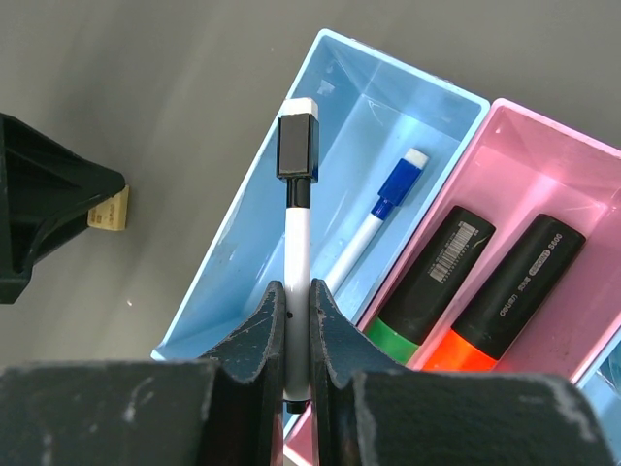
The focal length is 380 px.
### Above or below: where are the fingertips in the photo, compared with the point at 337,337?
above

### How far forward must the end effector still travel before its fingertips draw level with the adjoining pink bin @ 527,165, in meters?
approx. 0.069 m

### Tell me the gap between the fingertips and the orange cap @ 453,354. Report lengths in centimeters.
approx. 9.8 cm

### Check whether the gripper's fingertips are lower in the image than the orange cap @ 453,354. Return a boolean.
false

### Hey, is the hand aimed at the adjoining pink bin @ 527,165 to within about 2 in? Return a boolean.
false

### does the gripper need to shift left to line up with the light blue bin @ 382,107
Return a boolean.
false

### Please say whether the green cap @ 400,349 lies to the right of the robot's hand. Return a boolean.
true

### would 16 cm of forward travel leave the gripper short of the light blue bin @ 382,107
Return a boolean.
false

